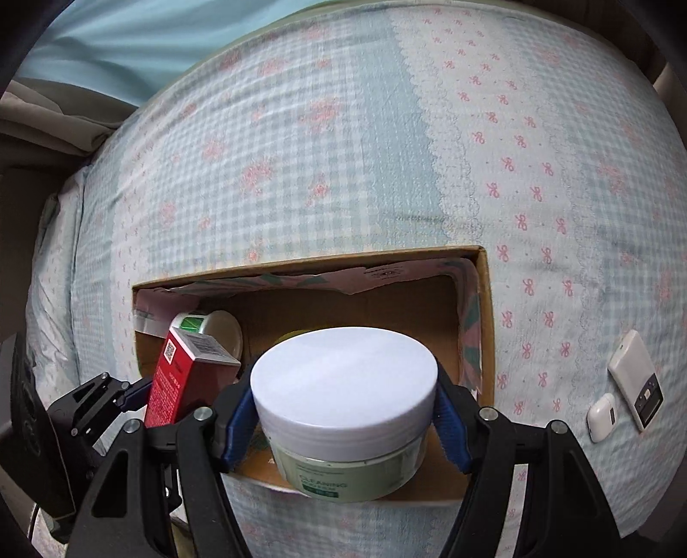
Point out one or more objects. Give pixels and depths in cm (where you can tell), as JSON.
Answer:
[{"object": "remote control", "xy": [636, 378]}, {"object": "green-labelled jar", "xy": [215, 331]}, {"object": "bed", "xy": [344, 129], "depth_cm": 23.3}, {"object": "earbud case", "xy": [601, 416]}]

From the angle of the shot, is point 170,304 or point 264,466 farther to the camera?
point 170,304

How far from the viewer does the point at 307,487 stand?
3.12 inches

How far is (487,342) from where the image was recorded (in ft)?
0.392

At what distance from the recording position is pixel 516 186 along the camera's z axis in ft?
0.614

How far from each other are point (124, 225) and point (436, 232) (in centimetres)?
50.8

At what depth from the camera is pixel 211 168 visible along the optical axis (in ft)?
0.931

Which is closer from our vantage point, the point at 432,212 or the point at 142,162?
the point at 432,212

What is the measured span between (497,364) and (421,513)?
18.6 centimetres

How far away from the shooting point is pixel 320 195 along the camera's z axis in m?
0.240

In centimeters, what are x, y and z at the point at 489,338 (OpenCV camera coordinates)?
(7.4, 2.3, 11.9)

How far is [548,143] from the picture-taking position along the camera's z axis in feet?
0.563

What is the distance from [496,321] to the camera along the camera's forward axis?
0.197 m

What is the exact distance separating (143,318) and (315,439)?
0.762 ft

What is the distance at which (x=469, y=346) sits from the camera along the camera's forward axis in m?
0.154

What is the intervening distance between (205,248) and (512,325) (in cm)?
33.1

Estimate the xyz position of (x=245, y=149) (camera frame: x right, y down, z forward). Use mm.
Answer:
(-118, -173, 268)
